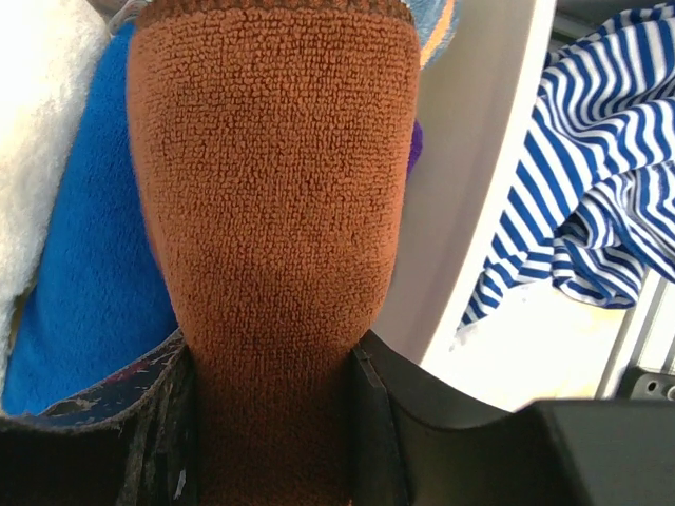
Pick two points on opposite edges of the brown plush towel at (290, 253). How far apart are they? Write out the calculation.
Real size ≈ 5.2 cm
Opposite edges: (156, 253), (393, 253)
Apparent size = 393 - 156 = 237 px
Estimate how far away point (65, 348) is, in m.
0.167
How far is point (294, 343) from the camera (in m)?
0.097
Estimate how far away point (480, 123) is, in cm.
17.9
